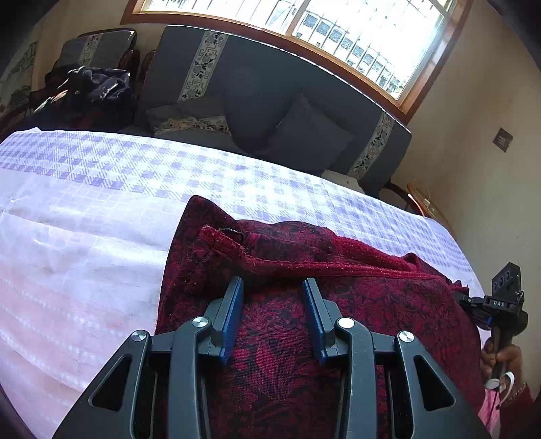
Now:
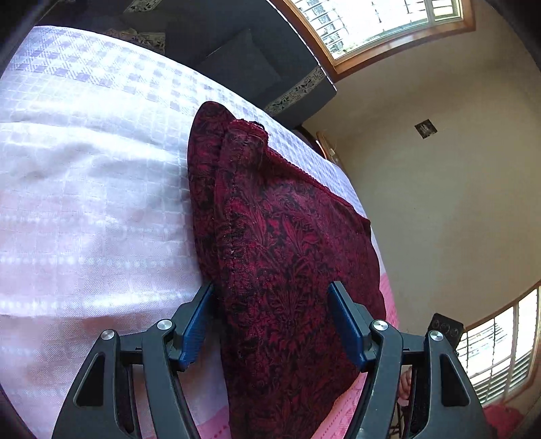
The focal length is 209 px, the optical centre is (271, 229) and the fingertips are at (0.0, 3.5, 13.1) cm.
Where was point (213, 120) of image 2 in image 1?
[194, 222]
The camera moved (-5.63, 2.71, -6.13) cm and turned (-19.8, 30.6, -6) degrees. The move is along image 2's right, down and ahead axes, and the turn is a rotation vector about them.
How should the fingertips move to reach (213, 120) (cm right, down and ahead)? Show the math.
Match in image 1: (194, 222)
Lens distortion: significant, but it mostly cancels in the depth
Corrected for the turn = (194, 222) rotated by (19.8, -30.6, 6) degrees = (-2, 96)
Shift in x = -2 − 213 = -215 px
Pixels from centre = -2 − 271 = -273 px
Depth = (focal length × move right − pixels from centre × move ahead) ÷ shift = (209 × (-5.63) − (-273) × (-6.13)) ÷ (-215) = (-1176.67 − 1673.49) ÷ (-215) = -2850.16 ÷ (-215) = 13.3 cm
Right of the camera ≈ -4.2 cm
Down from the camera ≈ -8.0 cm
Offset = (right, down, depth) − fingertips = (-4.2, -8.0, 13.3) − (0.0, 3.5, 13.1) = (-4.2, -11.5, 0.2) cm
Would closing now pinch that exact spot? no
